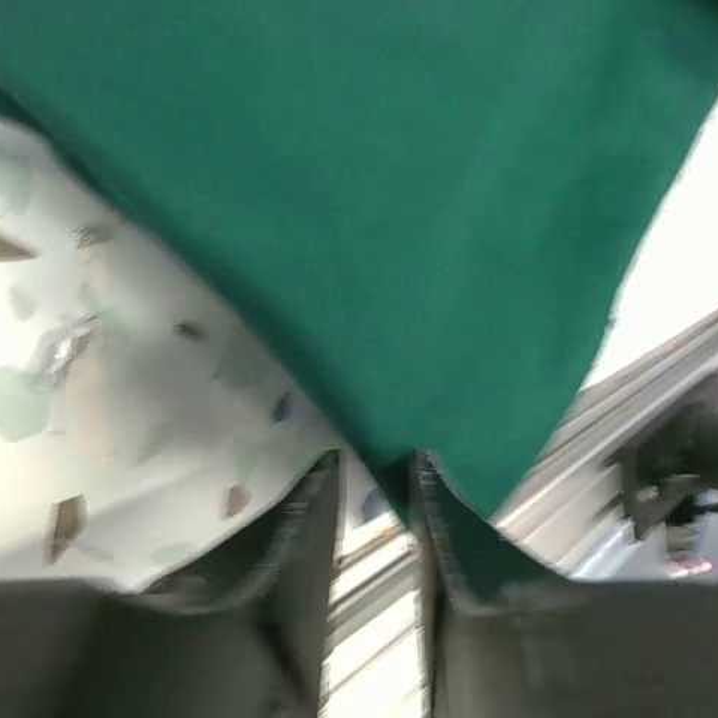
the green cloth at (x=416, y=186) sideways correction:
Right by 0.010m
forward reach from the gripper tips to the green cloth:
0.072m
